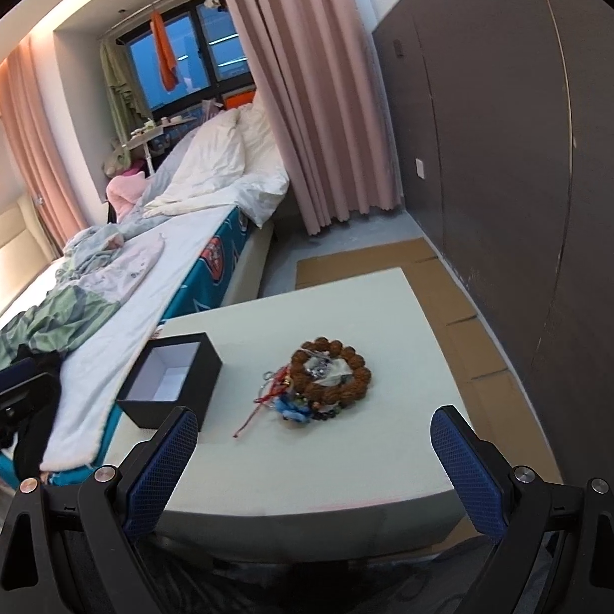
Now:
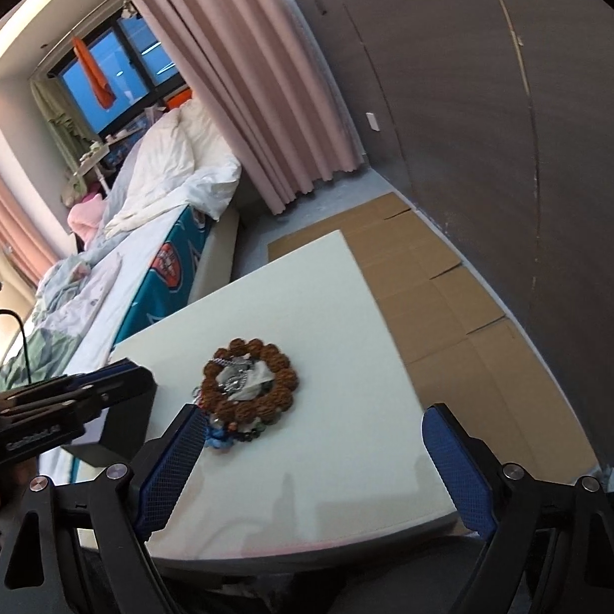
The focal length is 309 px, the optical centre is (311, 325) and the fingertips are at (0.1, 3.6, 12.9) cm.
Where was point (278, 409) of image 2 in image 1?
[355, 397]
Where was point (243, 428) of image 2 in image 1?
[323, 408]
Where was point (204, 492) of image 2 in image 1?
[280, 459]
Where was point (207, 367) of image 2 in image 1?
[296, 354]
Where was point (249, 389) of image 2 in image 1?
[332, 378]
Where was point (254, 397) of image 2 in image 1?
[335, 385]
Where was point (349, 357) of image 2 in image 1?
[412, 368]
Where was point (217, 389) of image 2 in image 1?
[306, 373]
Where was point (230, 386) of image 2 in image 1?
[317, 373]
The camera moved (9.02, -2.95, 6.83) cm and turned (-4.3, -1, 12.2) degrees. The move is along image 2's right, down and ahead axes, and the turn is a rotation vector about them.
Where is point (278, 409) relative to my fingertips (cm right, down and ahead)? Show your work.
In image 1: (355, 397)
Lens distortion: small
With the camera's turn undone = (355, 397) rotated by (4.3, 1, -12.2) degrees = (372, 362)
Disparity in x = 372 − 278 = 94 px
Pixels from centre = 372 − 311 = 61 px
Depth = (focal length × move right − pixels from centre × move ahead) ÷ disparity = (309 × 9.02 − 61 × 6.83) ÷ 94 = (2787.18 − 416.63) ÷ 94 = 2370.55 ÷ 94 = 25.2 cm
Right of the camera ≈ -2.8 cm
Down from the camera ≈ 7.1 cm
Offset = (right, down, depth) − fingertips = (-2.8, 7.1, 25.2) − (0.1, 3.6, 12.9) = (-2.9, 3.5, 12.3) cm
If I closed now, would that point be between the fingertips? no
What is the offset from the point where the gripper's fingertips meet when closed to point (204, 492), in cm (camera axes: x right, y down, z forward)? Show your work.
In image 1: (280, 459)
Lens distortion: too large to triangulate
Estimated depth ≈ 22.2 cm
Right of the camera ≈ -9.1 cm
Down from the camera ≈ 14.2 cm
Offset = (right, down, depth) − fingertips = (-9.1, 14.2, 22.2) − (0.1, 3.6, 12.9) = (-9.2, 10.6, 9.3) cm
If I closed now, would that point be between the fingertips? no
